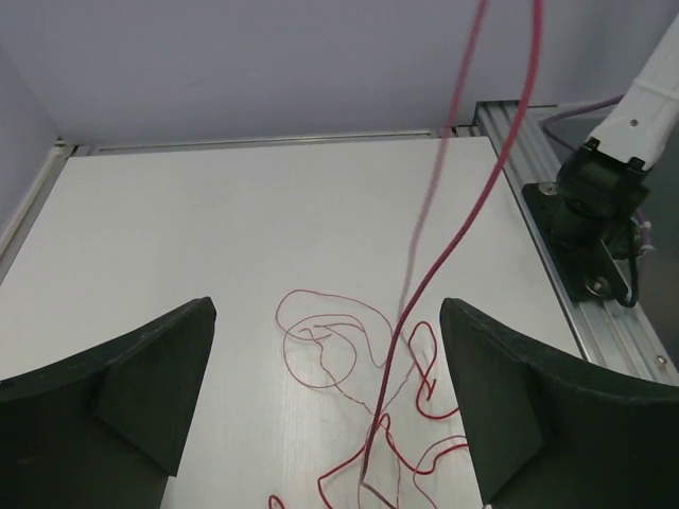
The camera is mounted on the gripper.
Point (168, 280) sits 0.523 m from the camera.
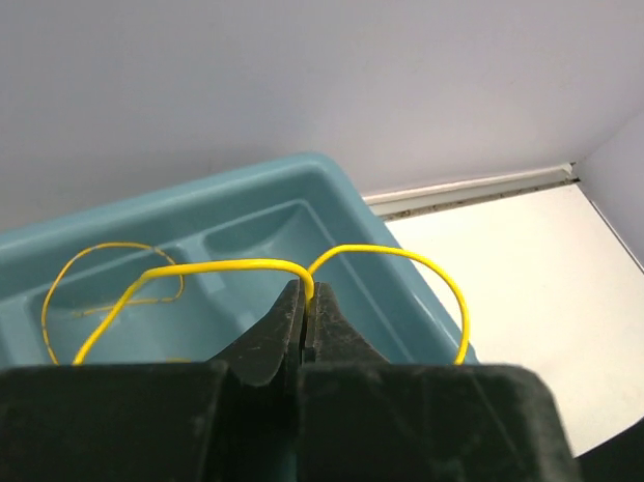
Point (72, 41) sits 0.201 m from the camera.
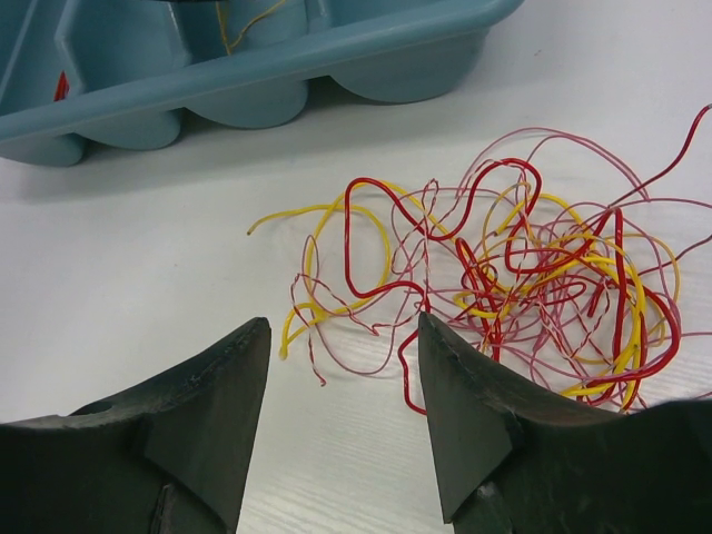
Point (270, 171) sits 0.347 m from the camera.
